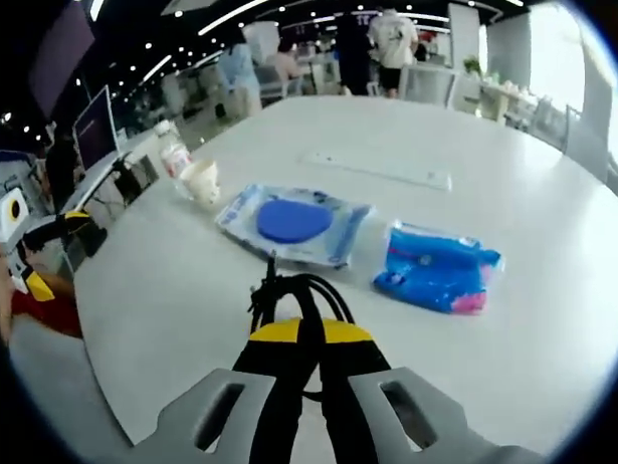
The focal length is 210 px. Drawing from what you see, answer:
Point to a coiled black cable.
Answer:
(299, 292)

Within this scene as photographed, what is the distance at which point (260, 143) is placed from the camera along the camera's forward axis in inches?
20.81

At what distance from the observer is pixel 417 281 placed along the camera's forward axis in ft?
0.620

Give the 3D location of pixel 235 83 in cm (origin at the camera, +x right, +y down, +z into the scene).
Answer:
(-87.3, -174.4, 195.9)

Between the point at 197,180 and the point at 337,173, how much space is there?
0.237 metres

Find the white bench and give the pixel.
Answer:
(549, 251)

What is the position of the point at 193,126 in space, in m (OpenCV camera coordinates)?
(-2.662, -2.414, 3.923)

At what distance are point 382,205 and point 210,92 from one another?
5.404 m

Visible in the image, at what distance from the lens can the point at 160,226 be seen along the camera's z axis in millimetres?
354

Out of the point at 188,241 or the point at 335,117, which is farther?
the point at 335,117

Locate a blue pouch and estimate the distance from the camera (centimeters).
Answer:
(436, 266), 19.0 centimeters

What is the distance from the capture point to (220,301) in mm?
227

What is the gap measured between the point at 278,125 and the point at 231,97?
7.290ft

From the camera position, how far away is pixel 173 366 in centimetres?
17.1

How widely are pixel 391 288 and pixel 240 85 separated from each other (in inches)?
105.66

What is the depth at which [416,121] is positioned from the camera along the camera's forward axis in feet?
1.672

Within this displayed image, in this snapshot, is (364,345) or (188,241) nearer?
(364,345)

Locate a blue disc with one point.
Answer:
(292, 224)

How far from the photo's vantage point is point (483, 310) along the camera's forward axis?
159 millimetres

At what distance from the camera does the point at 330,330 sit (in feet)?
0.297

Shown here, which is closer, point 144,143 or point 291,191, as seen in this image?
point 291,191
